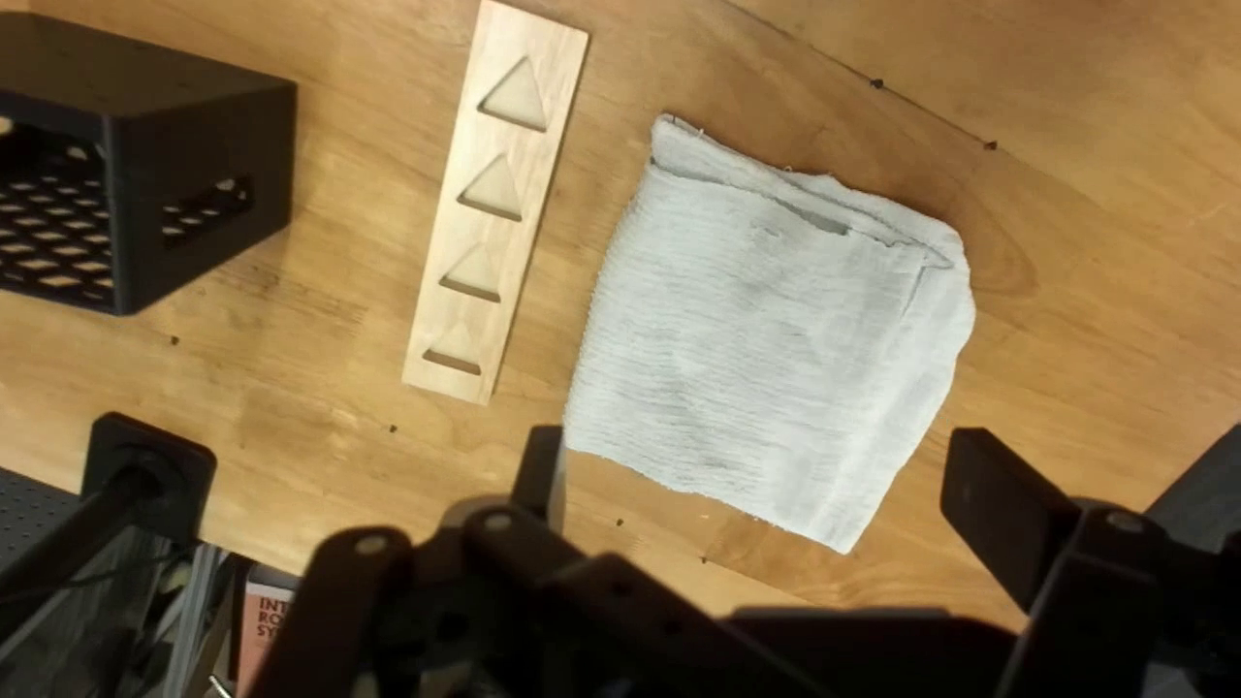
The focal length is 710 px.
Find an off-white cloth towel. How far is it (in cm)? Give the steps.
Pixel: (781, 321)
Edge pixels: (599, 275), (940, 404)
Size in the image = √((940 − 599)² + (404 − 275)²) = 365 px
Actual size ≈ 21.7 cm
Depth = focal length × actual size ÷ size in the image = 710 × 21.7 ÷ 365 = 42.2 cm
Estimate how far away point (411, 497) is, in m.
0.478
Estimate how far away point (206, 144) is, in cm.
29.8
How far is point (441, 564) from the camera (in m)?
0.112
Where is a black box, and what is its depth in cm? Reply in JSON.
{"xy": [148, 129], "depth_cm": 25.8}
